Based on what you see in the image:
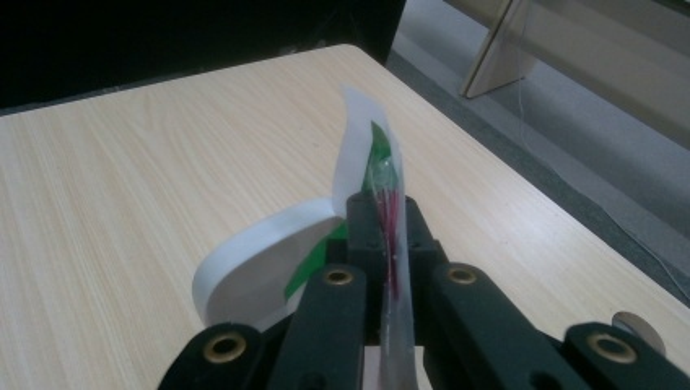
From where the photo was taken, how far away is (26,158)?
0.338 meters

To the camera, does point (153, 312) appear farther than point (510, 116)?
No

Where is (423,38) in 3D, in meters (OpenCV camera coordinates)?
(0.478, -0.945, 2.120)

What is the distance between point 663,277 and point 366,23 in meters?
1.378

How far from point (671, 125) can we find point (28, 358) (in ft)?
5.698

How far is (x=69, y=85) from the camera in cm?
72.8

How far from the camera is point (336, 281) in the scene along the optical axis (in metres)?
0.069

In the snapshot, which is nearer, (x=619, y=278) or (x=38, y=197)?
(x=38, y=197)

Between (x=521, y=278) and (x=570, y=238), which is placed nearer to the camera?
(x=521, y=278)

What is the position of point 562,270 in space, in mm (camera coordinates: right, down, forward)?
(228, 79, 368)

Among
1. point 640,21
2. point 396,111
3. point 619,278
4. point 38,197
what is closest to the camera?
point 38,197

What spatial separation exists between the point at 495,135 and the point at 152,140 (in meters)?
1.540

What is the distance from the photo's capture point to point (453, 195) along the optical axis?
410mm

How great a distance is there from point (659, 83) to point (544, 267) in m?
1.309

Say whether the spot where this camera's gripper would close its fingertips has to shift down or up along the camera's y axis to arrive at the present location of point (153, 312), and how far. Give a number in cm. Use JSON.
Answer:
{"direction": "down", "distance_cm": 8.4}

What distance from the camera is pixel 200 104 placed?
0.431 metres

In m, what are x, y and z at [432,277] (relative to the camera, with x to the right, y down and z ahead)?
(0.018, 0.017, 0.071)

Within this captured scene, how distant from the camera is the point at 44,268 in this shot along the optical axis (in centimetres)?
27.7

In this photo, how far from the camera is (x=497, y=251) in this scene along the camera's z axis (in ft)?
1.210

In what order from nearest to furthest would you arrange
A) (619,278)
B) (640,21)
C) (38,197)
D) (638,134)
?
(38,197)
(619,278)
(640,21)
(638,134)

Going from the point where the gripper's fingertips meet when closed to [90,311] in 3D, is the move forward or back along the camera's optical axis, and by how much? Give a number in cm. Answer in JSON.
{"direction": "forward", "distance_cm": 15.1}

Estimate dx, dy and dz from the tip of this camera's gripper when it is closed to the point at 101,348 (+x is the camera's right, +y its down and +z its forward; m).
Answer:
(-0.181, 0.103, 0.137)

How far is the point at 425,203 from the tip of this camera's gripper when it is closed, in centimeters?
29.3

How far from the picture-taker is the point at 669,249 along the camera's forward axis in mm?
1344

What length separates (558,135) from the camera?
1.707 meters

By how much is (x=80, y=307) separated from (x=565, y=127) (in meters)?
2.030

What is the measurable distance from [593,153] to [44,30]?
78.83 inches
